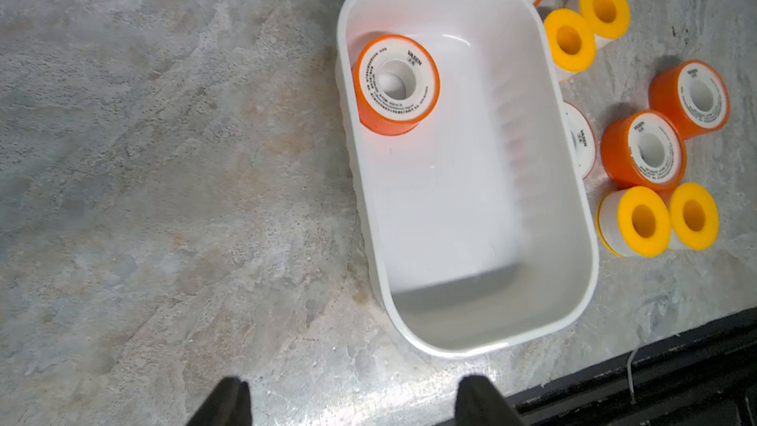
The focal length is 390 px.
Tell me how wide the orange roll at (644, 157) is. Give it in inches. That'd be about 3.1 inches.
